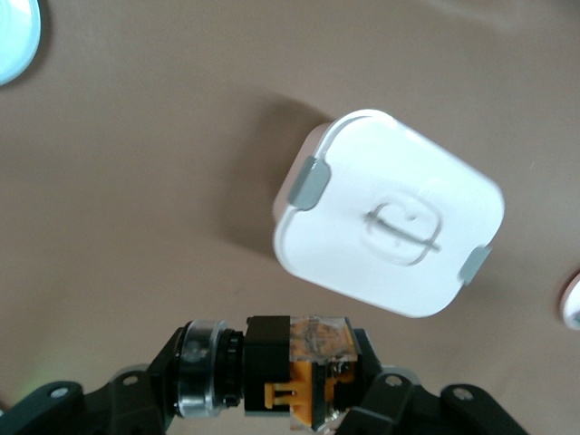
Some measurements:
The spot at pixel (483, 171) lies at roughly 0.69m from the camera.
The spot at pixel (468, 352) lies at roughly 0.86m from the camera.
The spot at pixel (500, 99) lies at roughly 0.64m from the camera.
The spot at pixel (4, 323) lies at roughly 0.54m from the camera.
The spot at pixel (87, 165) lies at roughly 0.50m from the camera.
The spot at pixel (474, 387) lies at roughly 0.10m from the camera.
